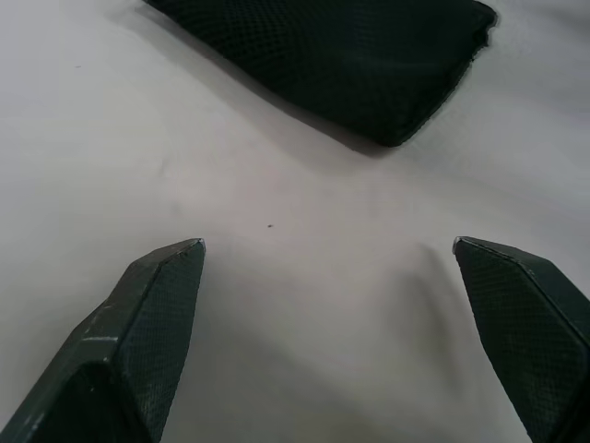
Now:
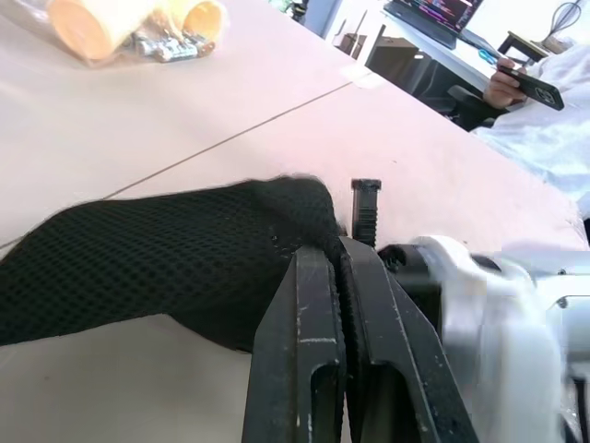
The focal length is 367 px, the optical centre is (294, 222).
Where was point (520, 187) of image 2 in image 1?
out of view
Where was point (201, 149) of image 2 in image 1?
out of view
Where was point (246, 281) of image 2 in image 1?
moved
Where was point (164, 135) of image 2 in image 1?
out of view
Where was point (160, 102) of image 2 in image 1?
out of view
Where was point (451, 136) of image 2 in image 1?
out of view
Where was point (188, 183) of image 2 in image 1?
out of view
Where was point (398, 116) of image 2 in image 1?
out of view
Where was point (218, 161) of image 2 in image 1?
out of view
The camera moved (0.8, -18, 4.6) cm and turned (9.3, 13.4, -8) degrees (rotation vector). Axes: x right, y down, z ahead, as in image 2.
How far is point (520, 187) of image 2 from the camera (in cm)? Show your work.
Same point in image 1: out of view, so can't triangulate
Depth by eye ≈ 48.4 cm
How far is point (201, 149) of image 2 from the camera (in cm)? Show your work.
Same point in image 1: out of view, so can't triangulate
Depth by eye ≈ 28.1 cm
